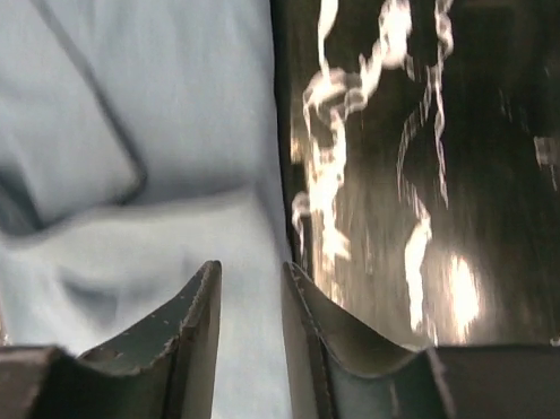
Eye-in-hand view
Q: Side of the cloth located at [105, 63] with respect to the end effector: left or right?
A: left
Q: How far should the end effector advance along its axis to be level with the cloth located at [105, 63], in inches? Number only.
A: 5.0
